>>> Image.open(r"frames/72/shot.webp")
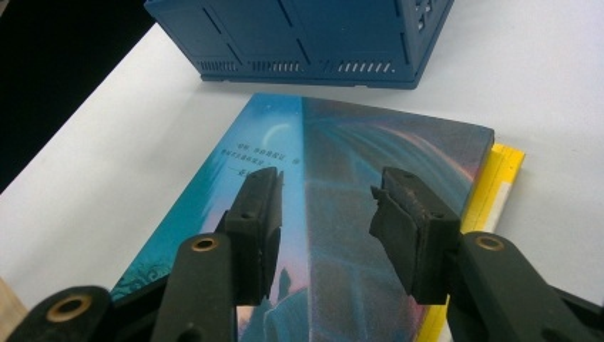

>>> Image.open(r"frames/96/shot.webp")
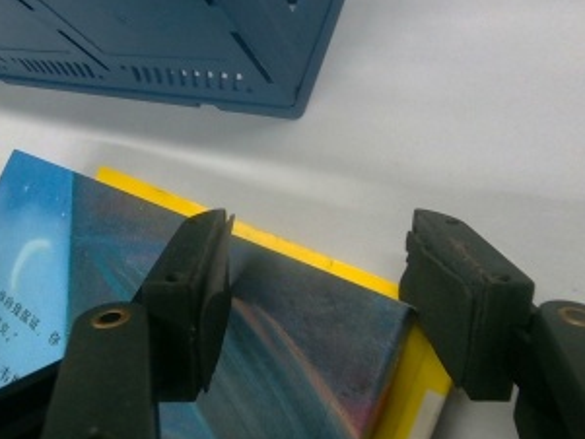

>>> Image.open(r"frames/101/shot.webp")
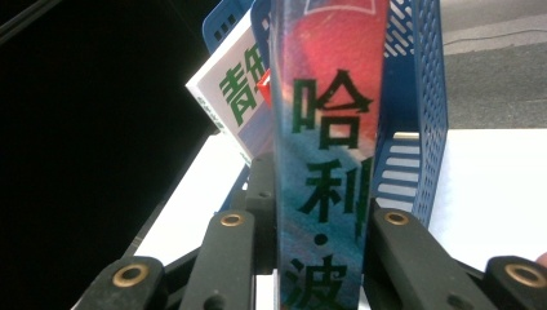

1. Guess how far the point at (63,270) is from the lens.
Roughly 115.7cm
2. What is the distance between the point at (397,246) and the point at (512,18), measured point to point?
Roughly 185.3cm
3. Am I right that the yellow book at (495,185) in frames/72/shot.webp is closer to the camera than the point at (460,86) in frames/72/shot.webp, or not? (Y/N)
Y
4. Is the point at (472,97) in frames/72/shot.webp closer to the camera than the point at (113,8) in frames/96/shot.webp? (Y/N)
N
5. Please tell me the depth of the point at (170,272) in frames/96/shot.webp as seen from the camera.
Roughly 6.9cm
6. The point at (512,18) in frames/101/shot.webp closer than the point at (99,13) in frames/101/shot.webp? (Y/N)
N
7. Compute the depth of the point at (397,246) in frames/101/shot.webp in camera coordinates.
Roughly 6.3cm
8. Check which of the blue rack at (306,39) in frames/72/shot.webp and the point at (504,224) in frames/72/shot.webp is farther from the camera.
The blue rack at (306,39) in frames/72/shot.webp
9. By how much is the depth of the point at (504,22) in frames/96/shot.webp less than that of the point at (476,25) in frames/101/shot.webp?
130.2cm
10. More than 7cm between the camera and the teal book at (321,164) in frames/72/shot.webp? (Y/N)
Y
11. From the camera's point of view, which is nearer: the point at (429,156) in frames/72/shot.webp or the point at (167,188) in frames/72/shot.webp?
The point at (429,156) in frames/72/shot.webp
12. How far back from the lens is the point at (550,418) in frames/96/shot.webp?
Roughly 6.2cm
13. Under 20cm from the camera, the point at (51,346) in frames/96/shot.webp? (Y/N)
Y
